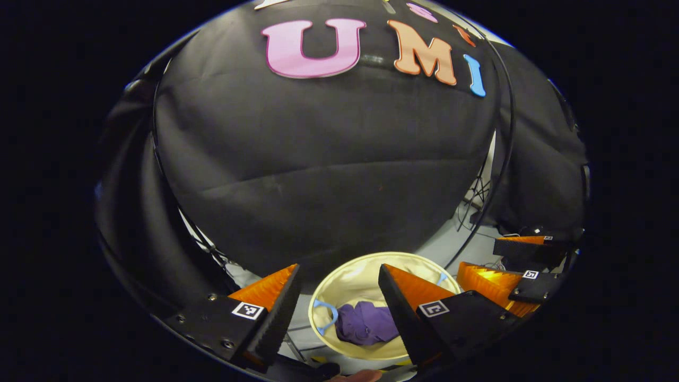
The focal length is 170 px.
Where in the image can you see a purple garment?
(366, 323)

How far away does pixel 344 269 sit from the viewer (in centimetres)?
39.2

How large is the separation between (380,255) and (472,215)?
1104 millimetres

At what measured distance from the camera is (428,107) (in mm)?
430

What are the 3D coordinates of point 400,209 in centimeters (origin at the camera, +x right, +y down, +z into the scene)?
(23.8, 7.1, 62.5)

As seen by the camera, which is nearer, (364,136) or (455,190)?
(364,136)

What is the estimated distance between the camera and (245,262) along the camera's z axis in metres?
0.519

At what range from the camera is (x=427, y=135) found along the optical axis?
48.3 centimetres

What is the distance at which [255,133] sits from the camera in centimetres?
35.1

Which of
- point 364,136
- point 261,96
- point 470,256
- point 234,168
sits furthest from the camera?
point 470,256

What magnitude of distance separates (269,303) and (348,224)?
504 mm

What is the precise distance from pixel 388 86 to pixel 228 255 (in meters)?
0.814

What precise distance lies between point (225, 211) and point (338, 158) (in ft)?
1.185

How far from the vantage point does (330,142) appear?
1.384 feet

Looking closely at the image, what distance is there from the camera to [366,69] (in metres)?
0.335

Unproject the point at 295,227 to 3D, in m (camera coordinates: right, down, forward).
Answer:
(-0.136, 0.119, 0.508)

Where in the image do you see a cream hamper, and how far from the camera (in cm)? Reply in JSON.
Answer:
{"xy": [347, 270], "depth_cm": 39.6}

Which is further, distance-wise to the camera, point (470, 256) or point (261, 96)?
point (470, 256)

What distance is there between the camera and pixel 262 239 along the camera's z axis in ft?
1.600
